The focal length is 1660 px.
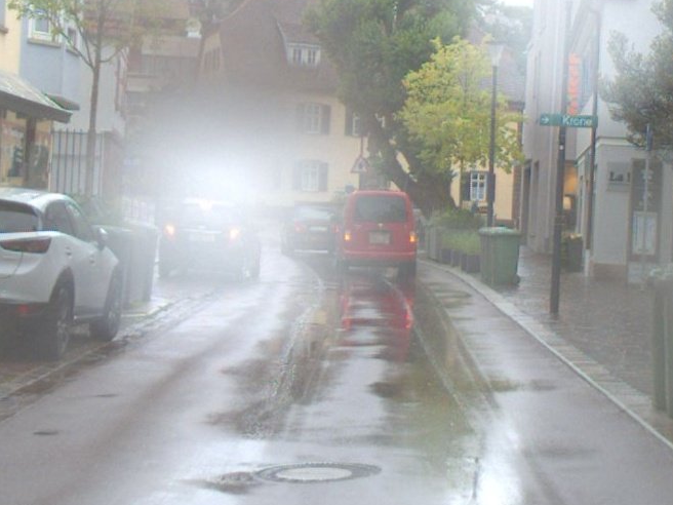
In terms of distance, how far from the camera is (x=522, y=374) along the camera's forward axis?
1543cm

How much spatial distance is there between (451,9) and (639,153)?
21.7 m

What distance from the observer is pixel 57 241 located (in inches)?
620

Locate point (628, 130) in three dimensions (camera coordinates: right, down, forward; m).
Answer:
(6.65, -2.63, 37.33)

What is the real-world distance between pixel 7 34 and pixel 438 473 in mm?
25652

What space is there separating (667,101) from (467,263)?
922 centimetres

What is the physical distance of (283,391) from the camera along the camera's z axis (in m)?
13.6

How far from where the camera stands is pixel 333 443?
10887 millimetres

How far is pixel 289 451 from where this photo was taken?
10410 millimetres

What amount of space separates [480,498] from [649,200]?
2453cm

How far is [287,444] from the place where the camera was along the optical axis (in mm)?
10787

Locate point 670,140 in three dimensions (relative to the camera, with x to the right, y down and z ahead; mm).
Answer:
(6690, -2146, 32841)

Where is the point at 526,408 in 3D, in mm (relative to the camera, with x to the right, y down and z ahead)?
(1471, 1141, 12740)

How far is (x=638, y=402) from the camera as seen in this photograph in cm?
1314

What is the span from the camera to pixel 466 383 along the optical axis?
153 ft

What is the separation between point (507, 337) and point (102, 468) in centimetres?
1107

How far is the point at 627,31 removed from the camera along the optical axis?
37.3 metres

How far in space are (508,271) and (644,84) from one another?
456 centimetres
